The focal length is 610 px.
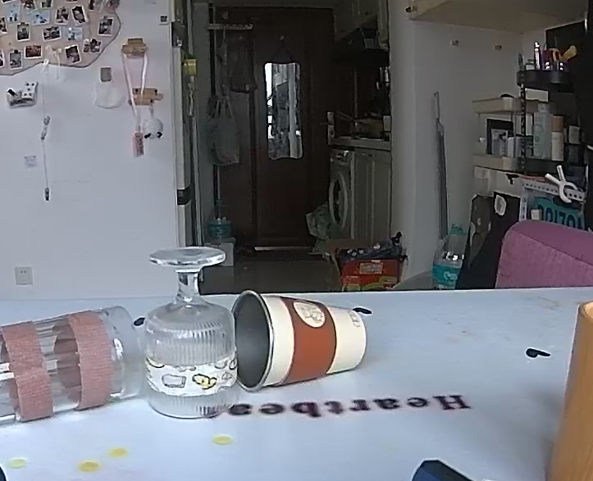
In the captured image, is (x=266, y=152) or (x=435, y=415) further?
(x=266, y=152)

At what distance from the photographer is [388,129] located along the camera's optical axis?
337.2cm

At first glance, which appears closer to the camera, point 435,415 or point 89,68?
point 435,415

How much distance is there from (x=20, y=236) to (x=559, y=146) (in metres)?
2.183

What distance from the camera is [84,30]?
2.438m

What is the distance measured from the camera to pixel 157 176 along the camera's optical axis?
2.590 m

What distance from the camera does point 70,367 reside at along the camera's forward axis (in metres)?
0.417

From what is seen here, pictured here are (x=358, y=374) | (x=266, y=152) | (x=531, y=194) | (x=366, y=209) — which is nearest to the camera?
(x=358, y=374)

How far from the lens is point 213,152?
4234 mm

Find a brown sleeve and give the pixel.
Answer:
[301, 340]

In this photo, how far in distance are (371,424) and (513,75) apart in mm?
2493

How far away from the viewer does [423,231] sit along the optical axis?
2.720 meters

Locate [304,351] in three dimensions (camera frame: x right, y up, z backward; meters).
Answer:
(0.007, -0.088, -0.486)

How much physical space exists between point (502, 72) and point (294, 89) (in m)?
2.246

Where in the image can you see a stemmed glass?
(190, 348)

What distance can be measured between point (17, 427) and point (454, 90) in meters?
2.471

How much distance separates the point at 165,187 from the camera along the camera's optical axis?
2.601m

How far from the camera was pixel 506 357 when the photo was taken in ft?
1.907

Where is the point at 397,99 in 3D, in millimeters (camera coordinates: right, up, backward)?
(480, 664, -2806)
